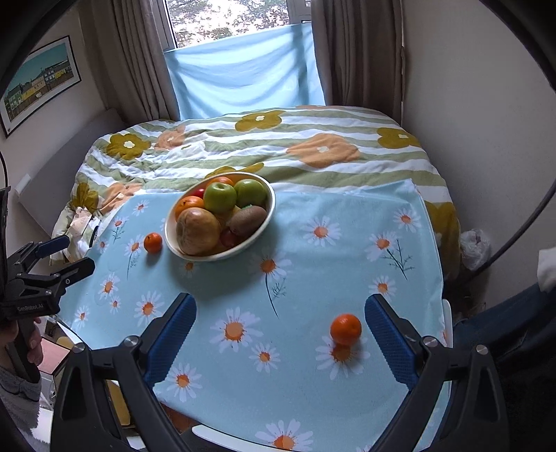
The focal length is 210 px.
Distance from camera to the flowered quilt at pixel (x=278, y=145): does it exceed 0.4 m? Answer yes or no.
yes
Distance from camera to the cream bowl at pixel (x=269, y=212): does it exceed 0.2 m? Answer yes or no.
yes
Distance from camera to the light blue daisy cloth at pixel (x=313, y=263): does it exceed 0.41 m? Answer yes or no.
no
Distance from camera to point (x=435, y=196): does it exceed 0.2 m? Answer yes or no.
yes
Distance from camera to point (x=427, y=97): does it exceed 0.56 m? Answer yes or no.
yes
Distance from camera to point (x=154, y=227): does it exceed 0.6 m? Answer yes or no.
no
